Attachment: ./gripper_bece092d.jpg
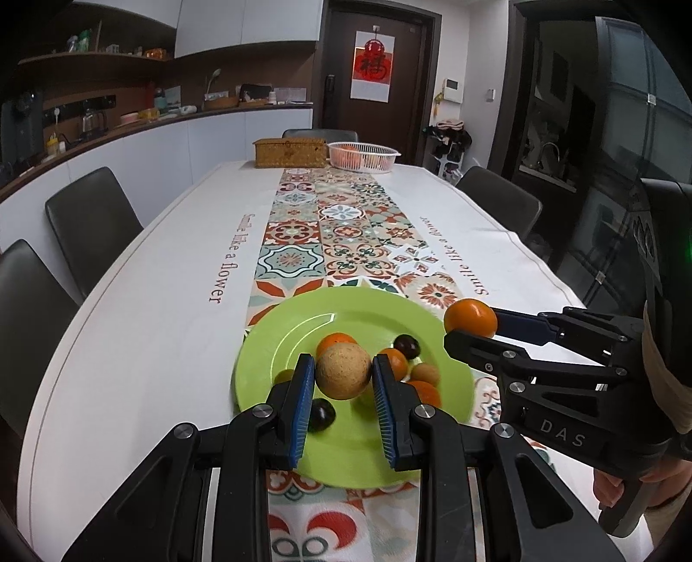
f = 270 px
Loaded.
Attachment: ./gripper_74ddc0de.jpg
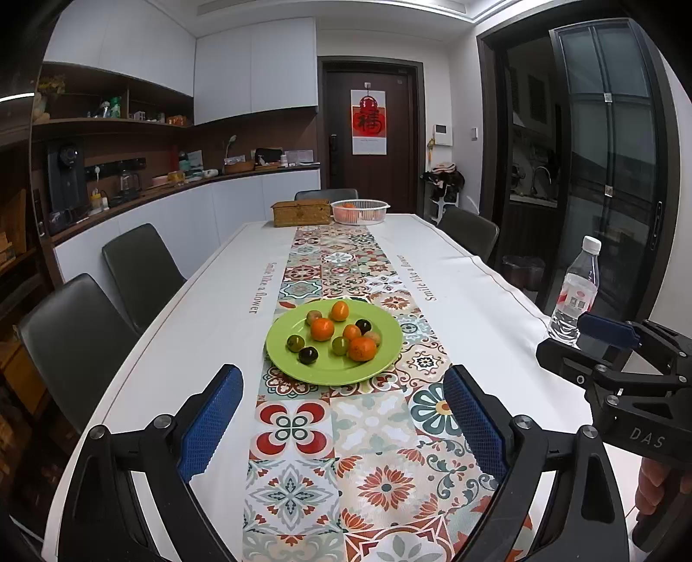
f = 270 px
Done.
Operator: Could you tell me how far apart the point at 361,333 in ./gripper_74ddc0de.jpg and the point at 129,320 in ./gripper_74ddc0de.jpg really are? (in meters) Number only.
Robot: 0.956
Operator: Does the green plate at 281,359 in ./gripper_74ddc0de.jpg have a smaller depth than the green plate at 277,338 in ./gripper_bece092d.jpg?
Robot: No
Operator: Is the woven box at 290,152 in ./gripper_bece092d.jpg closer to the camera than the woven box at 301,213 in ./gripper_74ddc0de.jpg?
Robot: Yes
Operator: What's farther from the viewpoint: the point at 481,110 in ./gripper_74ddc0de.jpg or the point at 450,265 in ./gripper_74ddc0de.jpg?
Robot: point at 481,110 in ./gripper_74ddc0de.jpg
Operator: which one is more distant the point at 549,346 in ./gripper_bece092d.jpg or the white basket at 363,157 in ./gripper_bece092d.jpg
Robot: white basket at 363,157 in ./gripper_bece092d.jpg
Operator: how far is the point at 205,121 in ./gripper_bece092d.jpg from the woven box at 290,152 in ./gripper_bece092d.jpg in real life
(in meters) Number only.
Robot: 1.163
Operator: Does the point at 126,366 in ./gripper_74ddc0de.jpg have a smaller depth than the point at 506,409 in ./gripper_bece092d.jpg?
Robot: No
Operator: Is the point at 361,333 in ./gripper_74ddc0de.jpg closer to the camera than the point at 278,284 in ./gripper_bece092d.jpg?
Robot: No
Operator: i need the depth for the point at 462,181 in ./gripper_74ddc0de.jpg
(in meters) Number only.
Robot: 1.999
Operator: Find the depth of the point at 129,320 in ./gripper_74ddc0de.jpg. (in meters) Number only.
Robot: 0.805
